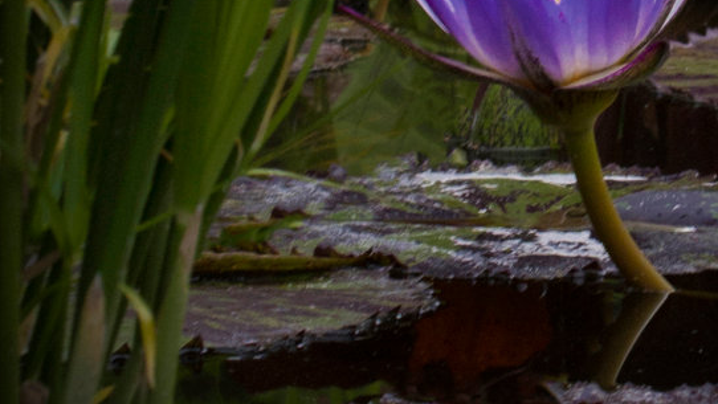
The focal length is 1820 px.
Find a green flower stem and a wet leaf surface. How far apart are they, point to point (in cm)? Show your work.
Green flower stem: pixel (607, 211), depth ≈ 61.1 cm
Wet leaf surface: pixel (537, 223), depth ≈ 73.8 cm
Difference in the image plane ≈ 2.7 cm
Depth difference = 73.8 - 61.1 = 12.7 cm
Straight-line distance = √(difference in the image plane² + depth difference²) = √(2.7² + 12.7²) = 13.0 cm
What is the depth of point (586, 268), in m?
0.68
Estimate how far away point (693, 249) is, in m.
0.70
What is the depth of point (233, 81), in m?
0.42
